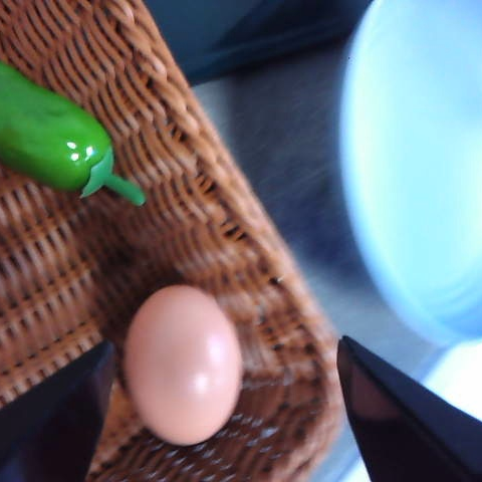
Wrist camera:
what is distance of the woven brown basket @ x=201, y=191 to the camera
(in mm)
176
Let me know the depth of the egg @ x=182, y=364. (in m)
0.161
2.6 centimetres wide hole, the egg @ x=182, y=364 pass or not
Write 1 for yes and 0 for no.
0
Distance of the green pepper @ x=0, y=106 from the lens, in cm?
15.6
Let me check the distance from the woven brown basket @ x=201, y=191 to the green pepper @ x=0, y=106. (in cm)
7.5
